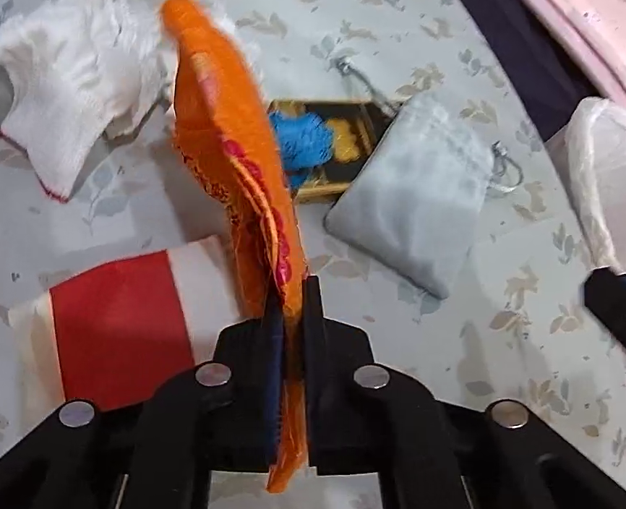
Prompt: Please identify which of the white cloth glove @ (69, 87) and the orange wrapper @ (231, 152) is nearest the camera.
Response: The orange wrapper is nearer.

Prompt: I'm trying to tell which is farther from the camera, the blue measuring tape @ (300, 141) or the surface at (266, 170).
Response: The blue measuring tape @ (300, 141) is further away.

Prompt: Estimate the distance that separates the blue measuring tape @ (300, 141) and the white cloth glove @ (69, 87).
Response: Just about 10 cm.

